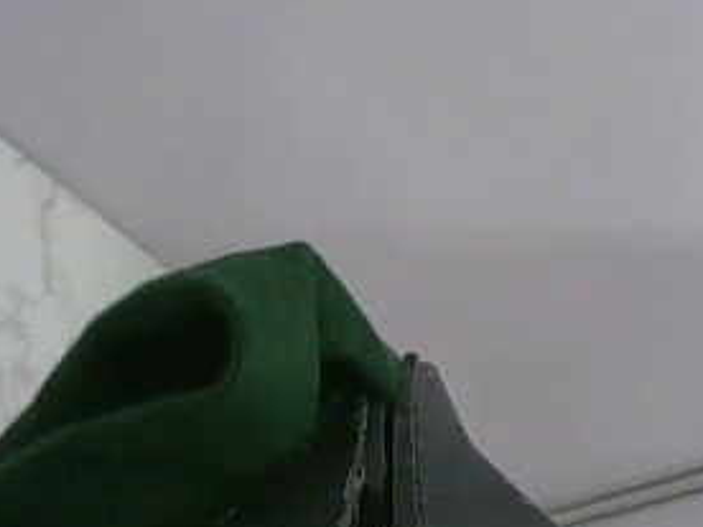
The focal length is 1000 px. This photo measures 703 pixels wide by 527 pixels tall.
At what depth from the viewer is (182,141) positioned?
79.0 cm

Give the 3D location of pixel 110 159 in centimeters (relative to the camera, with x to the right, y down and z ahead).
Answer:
(-19.2, -8.4, 81.1)

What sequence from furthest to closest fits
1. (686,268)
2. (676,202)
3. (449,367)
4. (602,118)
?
(449,367) > (686,268) > (676,202) > (602,118)

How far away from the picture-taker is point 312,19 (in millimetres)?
694

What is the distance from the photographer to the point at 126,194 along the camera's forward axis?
0.84 metres

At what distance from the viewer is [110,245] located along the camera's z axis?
0.85 m

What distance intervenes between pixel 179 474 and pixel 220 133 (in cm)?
67.8

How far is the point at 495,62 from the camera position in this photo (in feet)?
2.31

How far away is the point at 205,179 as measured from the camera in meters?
0.82

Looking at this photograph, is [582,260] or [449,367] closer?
[582,260]

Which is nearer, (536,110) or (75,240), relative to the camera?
(536,110)

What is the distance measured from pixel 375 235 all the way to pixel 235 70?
0.20m

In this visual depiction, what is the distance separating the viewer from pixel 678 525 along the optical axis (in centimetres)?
106.3

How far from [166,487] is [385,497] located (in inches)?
1.38

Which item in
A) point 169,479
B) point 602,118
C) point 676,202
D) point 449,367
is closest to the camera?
point 169,479

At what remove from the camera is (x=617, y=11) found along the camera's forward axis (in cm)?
66.3

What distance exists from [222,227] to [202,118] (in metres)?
0.12

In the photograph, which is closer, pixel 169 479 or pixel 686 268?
pixel 169 479

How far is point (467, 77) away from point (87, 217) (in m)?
0.34

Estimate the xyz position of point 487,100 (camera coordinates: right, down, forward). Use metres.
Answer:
(0.101, -0.120, 0.731)

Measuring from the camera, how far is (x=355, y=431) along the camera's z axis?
0.370ft

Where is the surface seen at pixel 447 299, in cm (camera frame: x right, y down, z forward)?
(8.7, 3.2, 90.3)
